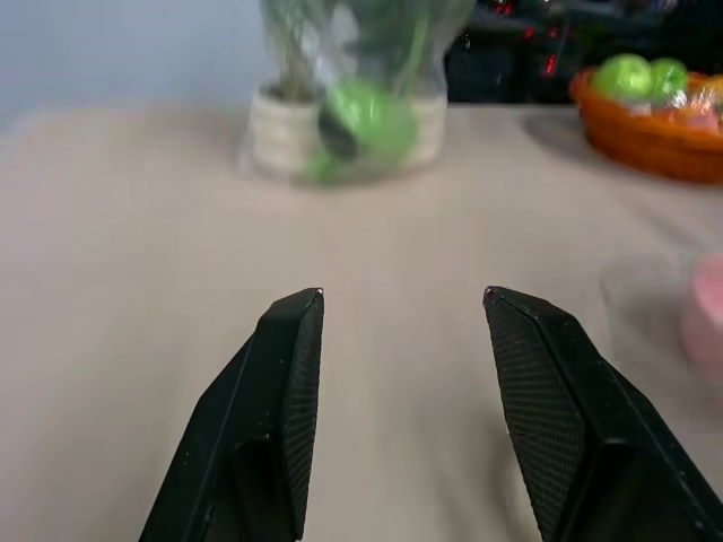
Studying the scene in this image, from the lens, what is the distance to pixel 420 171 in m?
0.459

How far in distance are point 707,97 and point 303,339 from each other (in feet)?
1.887

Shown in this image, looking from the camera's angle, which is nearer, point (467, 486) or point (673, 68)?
point (467, 486)

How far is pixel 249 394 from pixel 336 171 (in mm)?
362

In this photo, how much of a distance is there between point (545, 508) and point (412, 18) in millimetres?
370

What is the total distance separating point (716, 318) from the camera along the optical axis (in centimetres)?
23.0

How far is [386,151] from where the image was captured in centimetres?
39.0

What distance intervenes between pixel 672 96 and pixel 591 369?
55.5 cm

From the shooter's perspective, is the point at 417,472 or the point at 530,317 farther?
the point at 417,472

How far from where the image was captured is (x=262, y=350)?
0.230 feet

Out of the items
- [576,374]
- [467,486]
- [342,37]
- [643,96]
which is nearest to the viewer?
[576,374]

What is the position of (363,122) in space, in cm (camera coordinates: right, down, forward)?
(0.1, -12.2, 35.6)

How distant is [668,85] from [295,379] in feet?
2.128

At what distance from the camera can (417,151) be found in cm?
44.8

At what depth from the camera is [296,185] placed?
41.8 cm

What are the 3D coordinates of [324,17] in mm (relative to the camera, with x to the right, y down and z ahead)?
(-28, -194, 331)

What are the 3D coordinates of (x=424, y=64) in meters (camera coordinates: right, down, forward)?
(0.055, -0.185, 0.389)

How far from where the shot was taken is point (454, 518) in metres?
0.188

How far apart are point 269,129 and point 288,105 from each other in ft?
0.110

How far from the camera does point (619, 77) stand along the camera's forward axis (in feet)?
1.740

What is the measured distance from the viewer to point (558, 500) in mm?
64

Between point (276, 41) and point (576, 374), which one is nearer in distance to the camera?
point (576, 374)

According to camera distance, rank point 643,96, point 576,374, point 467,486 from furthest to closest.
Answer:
point 643,96, point 467,486, point 576,374
